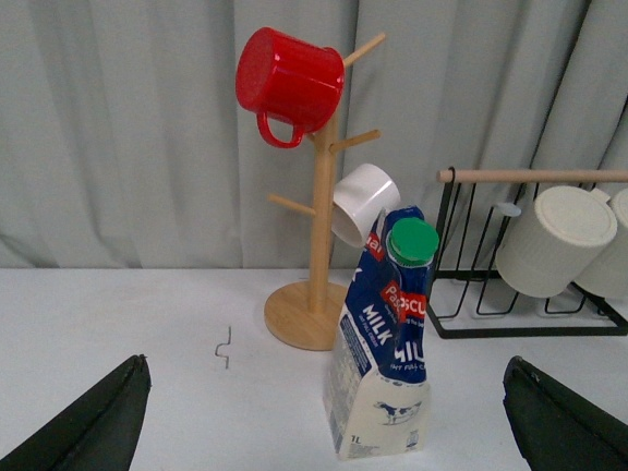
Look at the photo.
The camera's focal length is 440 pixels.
Jaw opening for the cap seen at (413, 239), in millimeters? Use a full sentence. A grasp on the cap seen at (413, 239) requires a jaw opening of about 31mm.
Ignore everything else; how wide is the cup seen at (290, 81), in millimeters? Use a full sentence. For the cup seen at (290, 81), the width is 89mm.
